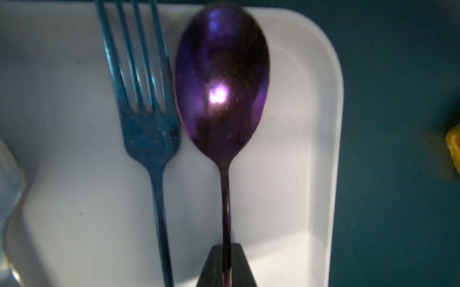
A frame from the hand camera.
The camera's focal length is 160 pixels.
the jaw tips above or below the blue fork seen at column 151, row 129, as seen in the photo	below
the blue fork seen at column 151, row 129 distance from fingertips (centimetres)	7
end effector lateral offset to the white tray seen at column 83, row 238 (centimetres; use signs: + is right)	-7
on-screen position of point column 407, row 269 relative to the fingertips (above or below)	below
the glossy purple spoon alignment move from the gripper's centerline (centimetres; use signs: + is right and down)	(0, -9)
